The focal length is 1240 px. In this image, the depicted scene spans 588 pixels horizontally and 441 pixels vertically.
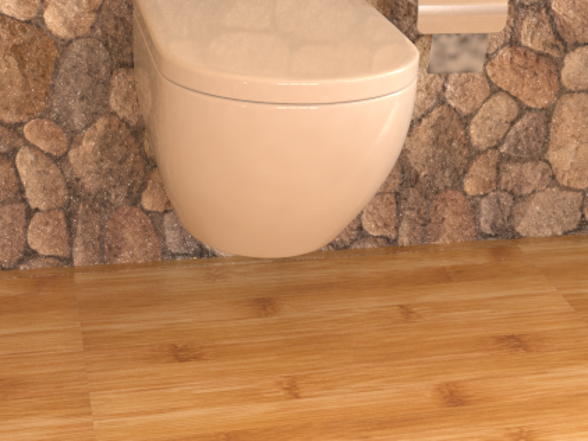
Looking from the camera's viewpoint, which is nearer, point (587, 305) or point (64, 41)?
point (64, 41)

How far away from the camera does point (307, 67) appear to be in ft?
5.36

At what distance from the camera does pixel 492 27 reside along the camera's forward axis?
199cm

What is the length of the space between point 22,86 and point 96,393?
20.8 inches

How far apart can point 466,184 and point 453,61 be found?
33 centimetres

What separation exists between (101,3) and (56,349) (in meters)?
0.55

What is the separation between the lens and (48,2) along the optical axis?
6.49 feet

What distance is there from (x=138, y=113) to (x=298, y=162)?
52cm

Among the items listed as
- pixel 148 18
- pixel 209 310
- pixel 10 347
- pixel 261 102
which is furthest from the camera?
pixel 209 310

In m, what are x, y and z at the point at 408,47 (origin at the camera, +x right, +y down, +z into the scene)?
(0.16, -0.25, 1.74)

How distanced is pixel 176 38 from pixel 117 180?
1.50ft

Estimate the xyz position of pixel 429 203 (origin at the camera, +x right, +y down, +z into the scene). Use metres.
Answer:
(0.25, -0.03, 2.28)

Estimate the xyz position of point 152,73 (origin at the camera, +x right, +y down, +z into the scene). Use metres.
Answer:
(-0.20, -0.21, 1.76)

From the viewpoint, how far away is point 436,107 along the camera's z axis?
220 cm

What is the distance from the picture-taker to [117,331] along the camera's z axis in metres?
2.01

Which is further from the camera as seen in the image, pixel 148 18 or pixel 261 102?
pixel 148 18

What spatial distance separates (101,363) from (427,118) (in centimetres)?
73

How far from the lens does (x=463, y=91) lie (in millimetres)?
2199

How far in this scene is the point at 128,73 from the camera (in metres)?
2.05

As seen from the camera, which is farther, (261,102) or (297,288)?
(297,288)

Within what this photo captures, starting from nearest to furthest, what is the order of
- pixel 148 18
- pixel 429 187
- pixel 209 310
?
pixel 148 18, pixel 209 310, pixel 429 187

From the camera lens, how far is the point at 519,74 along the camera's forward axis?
2209 millimetres

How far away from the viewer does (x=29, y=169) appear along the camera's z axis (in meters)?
2.09
